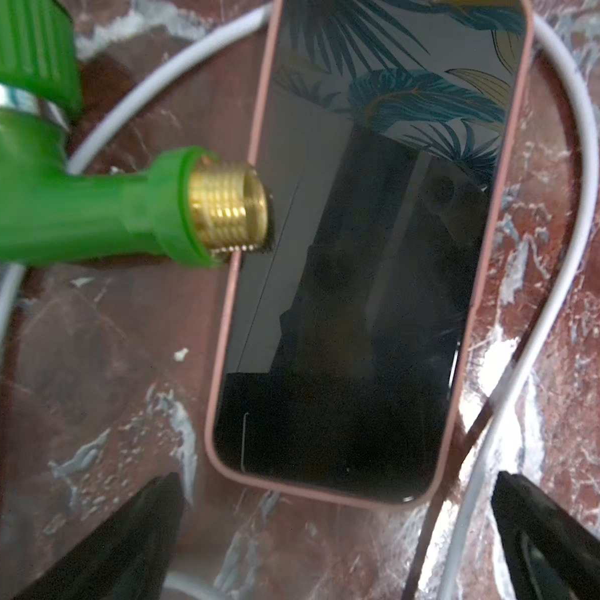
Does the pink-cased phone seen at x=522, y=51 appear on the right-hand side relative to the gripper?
Yes.
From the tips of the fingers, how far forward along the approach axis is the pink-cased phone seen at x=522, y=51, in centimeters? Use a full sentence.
For the fingertips to be even with the pink-cased phone seen at x=522, y=51, the arm must advance 5.4 centimeters.
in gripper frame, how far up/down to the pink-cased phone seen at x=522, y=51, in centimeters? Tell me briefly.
You'd move 10.4 centimeters up.
